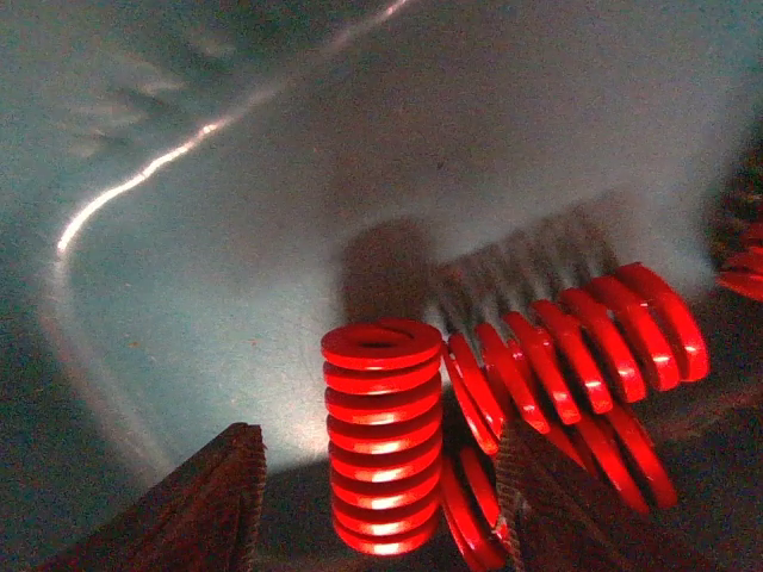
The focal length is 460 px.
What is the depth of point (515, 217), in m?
0.12
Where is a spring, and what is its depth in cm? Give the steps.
Pixel: (383, 364)
Endpoints: (329, 437), (441, 437)
Size in the image = 441 - 329 = 112 px
Physical size ≈ 2.6 cm
Distance from the camera = focal length × physical size / size in the image = 460 × 2.6 / 112 = 10.7 cm
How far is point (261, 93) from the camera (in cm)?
11.4
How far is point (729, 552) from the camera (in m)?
0.10
